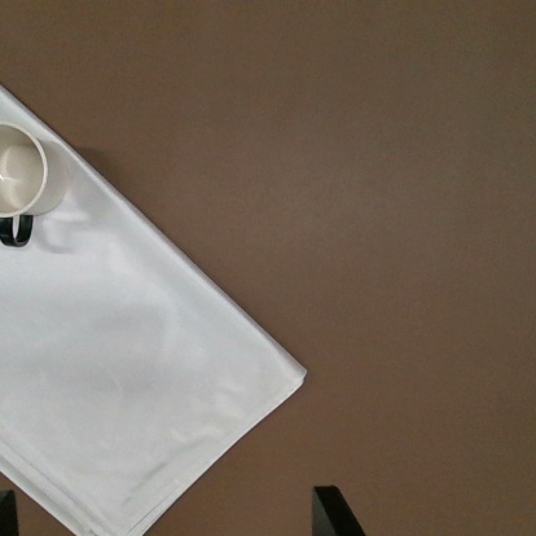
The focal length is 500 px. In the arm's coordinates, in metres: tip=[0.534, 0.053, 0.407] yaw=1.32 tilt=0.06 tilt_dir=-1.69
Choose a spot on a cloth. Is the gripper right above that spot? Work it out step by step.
Cloth: at (88, 361)
Spot straight below the gripper: (209, 322)
Offset right in the picture: about -0.140 m
Offset up in the picture: about -0.047 m
Picture right, in the arm's axes = (cos(yaw), sin(yaw)) = (cos(1.32), sin(1.32)) = (0.248, 0.969)
Picture up, in the arm's axes = (-sin(yaw), cos(yaw)) = (-0.969, 0.248)
Move = offset right * picture right + offset up * picture up = -0.140 * (0.248, 0.969) + (-0.047) * (-0.969, 0.248) = (0.011, -0.147) m
Goal = tip + move = (0.534, 0.053) + (0.011, -0.147) = (0.545, -0.094) m
Length of the move = sqrt(0.011^2 + (-0.147)^2) = 0.147 m
Lined up (within 0.02 m)? 0.147 >= 0.02, so no
